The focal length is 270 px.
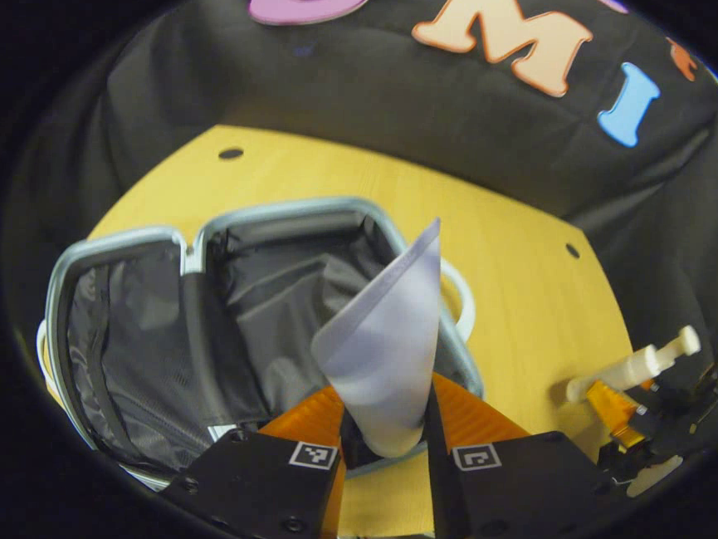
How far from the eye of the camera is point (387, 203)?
1.476 feet

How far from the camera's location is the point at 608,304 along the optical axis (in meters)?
0.438

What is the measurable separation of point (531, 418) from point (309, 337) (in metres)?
0.318

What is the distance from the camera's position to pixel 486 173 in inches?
20.84

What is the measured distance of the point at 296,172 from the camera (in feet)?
1.479

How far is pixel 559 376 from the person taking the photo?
0.968ft

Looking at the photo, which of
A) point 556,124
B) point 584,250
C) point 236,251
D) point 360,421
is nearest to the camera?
point 360,421

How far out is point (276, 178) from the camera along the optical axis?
430mm

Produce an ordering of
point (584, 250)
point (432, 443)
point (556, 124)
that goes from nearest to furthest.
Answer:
1. point (432, 443)
2. point (556, 124)
3. point (584, 250)

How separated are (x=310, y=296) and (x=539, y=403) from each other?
13.99 inches

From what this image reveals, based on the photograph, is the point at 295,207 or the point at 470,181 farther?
the point at 470,181

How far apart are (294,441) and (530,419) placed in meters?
0.350

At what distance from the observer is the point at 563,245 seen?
528mm

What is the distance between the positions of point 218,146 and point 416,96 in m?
0.424

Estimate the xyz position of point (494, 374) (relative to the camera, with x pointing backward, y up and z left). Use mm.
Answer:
(-287, -158, -170)

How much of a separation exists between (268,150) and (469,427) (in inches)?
22.67

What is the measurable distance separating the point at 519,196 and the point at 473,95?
0.324 m

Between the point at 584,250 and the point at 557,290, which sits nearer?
the point at 557,290

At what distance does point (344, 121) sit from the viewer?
476 mm

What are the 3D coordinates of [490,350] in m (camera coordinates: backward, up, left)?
(-0.311, -0.125, -0.174)

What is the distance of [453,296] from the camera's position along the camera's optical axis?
1.122 feet

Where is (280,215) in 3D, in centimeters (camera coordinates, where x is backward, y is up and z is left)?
(-30.2, 7.2, 9.5)

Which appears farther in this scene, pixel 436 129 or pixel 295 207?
pixel 436 129
